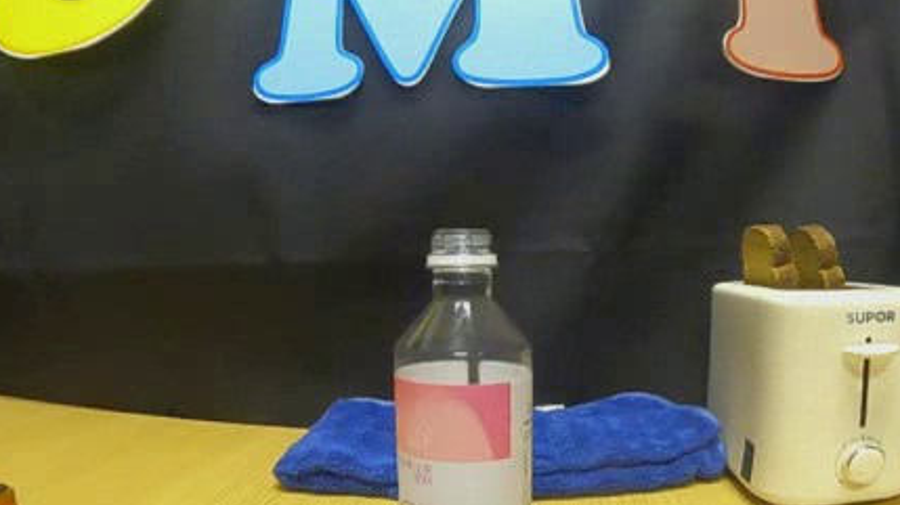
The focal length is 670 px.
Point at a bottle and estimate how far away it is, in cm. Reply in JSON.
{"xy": [458, 359], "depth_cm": 24.9}
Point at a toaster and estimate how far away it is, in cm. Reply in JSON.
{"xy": [812, 348], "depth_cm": 36.8}
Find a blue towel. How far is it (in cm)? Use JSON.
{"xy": [626, 443], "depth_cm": 46.3}
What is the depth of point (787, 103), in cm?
61.2
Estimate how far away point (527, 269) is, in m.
0.644
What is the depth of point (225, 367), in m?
0.680
